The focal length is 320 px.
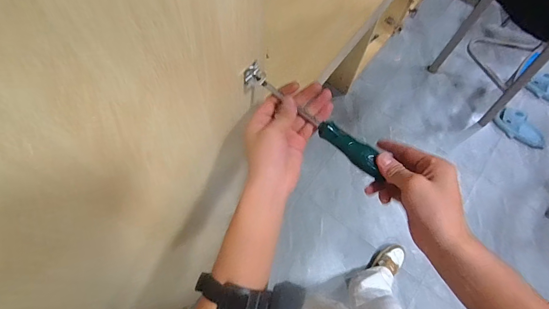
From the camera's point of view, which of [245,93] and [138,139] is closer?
[138,139]

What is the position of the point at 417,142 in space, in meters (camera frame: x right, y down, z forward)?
(0.681, -0.057, 1.533)

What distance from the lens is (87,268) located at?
0.37 meters

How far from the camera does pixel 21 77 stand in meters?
0.17

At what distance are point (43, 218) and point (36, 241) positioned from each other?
1.16 inches

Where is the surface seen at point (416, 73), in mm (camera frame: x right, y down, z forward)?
(749, -429, 1699)

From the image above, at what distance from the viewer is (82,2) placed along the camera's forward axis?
174 millimetres

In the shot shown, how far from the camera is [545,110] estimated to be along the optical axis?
5.191 feet

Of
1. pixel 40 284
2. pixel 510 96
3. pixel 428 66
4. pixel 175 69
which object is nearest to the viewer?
pixel 175 69

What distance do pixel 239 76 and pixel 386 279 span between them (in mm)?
1053

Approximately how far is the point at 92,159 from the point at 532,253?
165.8 cm

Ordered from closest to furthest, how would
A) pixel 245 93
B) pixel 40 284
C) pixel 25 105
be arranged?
pixel 25 105 → pixel 40 284 → pixel 245 93

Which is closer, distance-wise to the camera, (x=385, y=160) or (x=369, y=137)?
(x=385, y=160)

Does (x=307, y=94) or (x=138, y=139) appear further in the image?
(x=307, y=94)

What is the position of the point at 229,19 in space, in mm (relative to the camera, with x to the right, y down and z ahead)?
(-40, -122, 292)

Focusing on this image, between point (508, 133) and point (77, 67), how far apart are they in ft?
5.90

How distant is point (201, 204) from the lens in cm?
53.7

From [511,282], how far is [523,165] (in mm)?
1506

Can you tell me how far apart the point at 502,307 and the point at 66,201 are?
1.278 feet

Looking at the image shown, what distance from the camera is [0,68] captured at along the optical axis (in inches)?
6.34

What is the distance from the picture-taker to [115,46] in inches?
8.24

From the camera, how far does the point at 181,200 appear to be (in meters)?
0.46

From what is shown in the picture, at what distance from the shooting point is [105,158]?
0.27m
